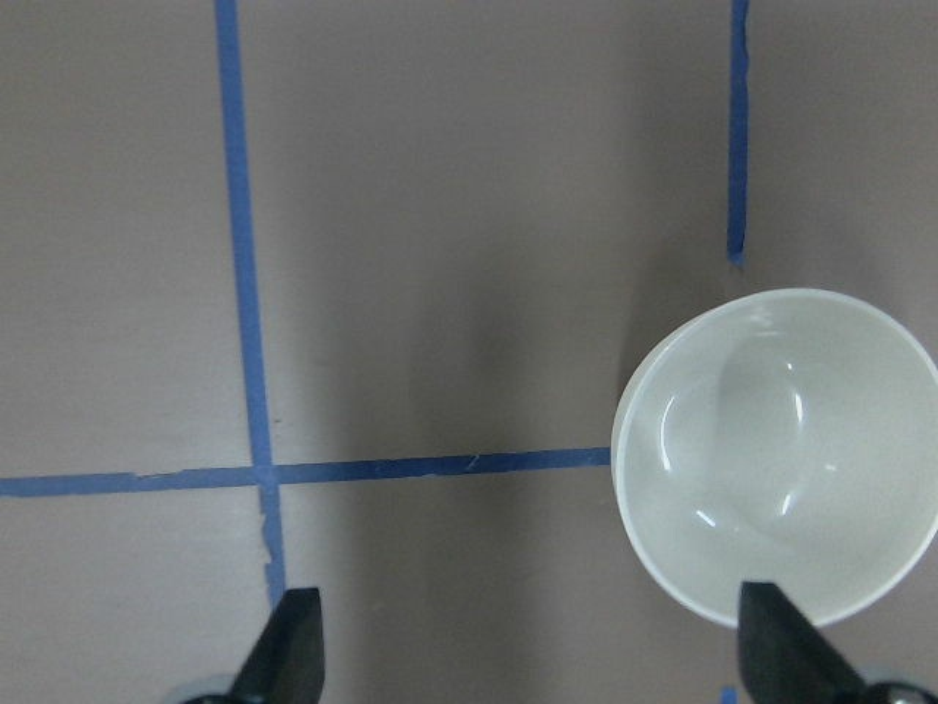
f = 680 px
Query: how much further does the gripper need to advance to be level with the bowl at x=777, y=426
Result: Around 19.5 centimeters forward.
Query: State the lateral offset of the bowl with respect to the gripper tips.
Result: Around 14.4 centimeters to the right.
